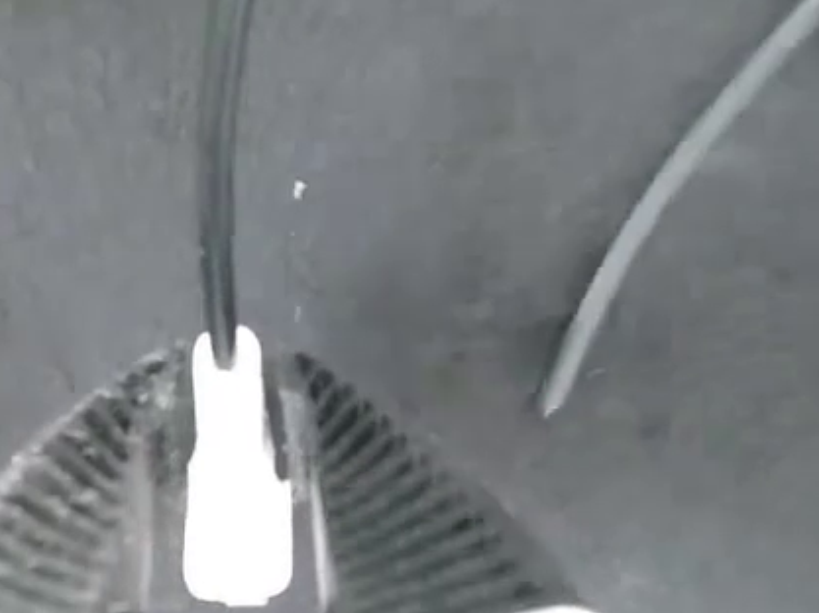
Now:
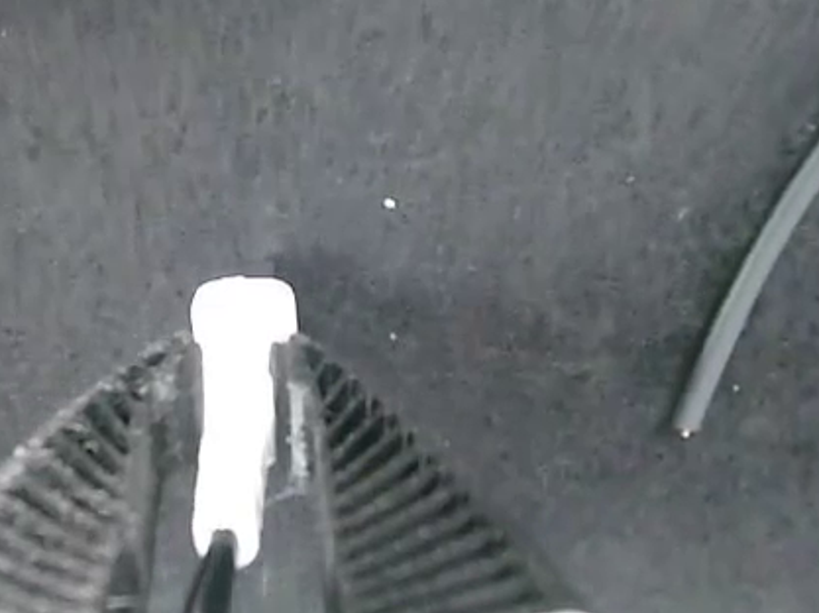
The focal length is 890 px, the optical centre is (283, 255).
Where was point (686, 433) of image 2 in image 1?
[550, 411]
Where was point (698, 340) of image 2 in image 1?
[561, 329]
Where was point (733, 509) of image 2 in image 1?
[592, 482]
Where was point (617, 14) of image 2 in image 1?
[503, 32]
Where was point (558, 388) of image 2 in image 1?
[442, 364]
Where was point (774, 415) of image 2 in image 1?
[629, 398]
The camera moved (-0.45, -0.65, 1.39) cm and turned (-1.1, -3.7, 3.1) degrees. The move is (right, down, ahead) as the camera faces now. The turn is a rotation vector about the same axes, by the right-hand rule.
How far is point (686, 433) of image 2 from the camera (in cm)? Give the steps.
In image 1: (550, 411)
Lens distortion: small
With the camera's turn undone = (550, 411) rotated by (1.1, 3.7, -3.1) degrees = (621, 380)
Shift in x = 621 - 686 = -65 px
Pixels from centre = 621 - 283 = 338 px
Depth = (focal length * move right - pixels from centre * move ahead) / shift = (890 * (-0.45) - 338 * 1.39) / (-65) = (-400.5 - 469.82) / (-65) = -870.32 / (-65) = 13.4 cm
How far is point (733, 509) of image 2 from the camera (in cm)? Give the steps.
In image 1: (592, 482)
Lens distortion: small
With the camera's turn undone = (592, 482) rotated by (1.1, 3.7, -3.1) degrees = (668, 450)
Shift in x = 668 - 733 = -65 px
Pixels from centre = 668 - 283 = 385 px
Depth = (focal length * move right - pixels from centre * move ahead) / shift = (890 * (-0.45) - 385 * 1.39) / (-65) = (-400.5 - 535.15) / (-65) = -935.65 / (-65) = 14.4 cm
